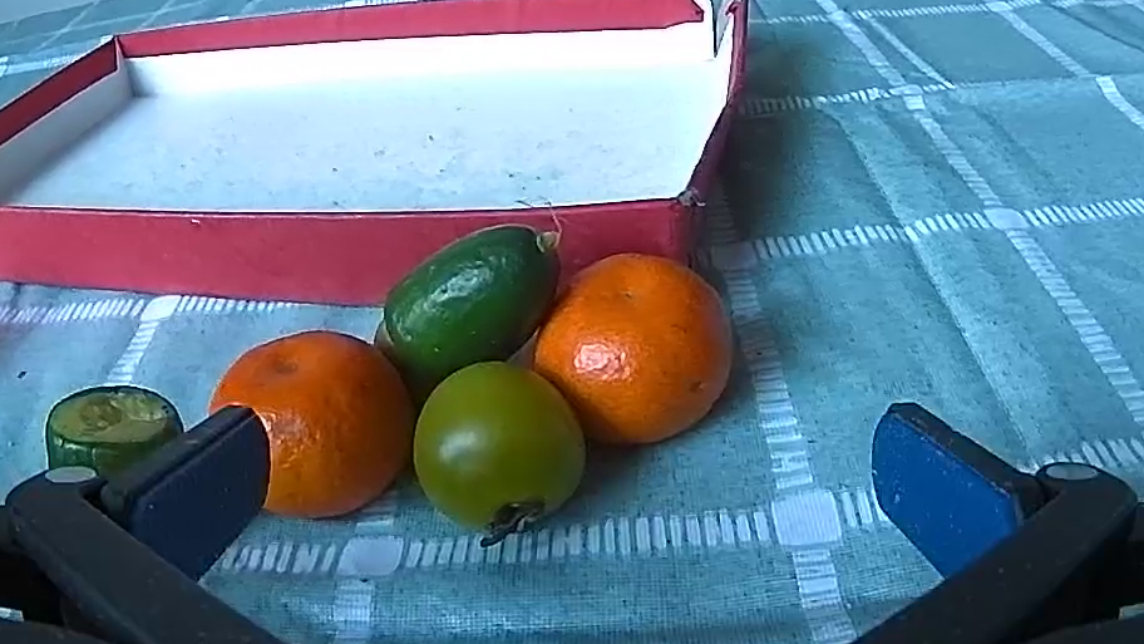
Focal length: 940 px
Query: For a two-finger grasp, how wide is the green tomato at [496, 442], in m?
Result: 0.036 m
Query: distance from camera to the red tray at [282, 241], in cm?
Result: 26.5 cm
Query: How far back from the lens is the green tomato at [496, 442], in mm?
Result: 181 mm
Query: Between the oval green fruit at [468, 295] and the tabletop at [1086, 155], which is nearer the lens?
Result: the oval green fruit
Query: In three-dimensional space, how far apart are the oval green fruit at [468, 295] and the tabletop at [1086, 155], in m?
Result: 0.238 m
